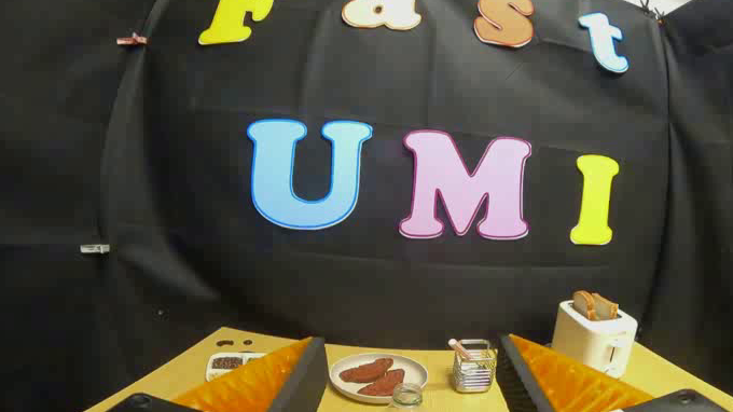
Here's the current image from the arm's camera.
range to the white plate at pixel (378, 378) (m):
0.643
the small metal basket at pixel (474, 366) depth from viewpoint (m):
0.576
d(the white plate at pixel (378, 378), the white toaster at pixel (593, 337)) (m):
0.433
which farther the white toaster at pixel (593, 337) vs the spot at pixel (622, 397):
white toaster at pixel (593, 337)
